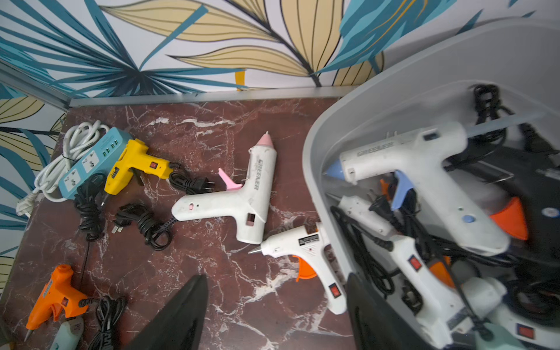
Operator: my fingertips and the small white glue gun at (302, 245): how far apart? I need it in millimeters. Tell me briefly.
Robot: Looks like 193 mm.
Operator: How much more must the gripper move forward for its fingers to be level with the larger white glue gun at (239, 197)? I need it in millimeters. Tell me briefly.
Robot: Around 186 mm to go.
Operator: Is the larger white glue gun at (239, 197) rightward of where the gripper currently is? (Y/N)
Robot: N
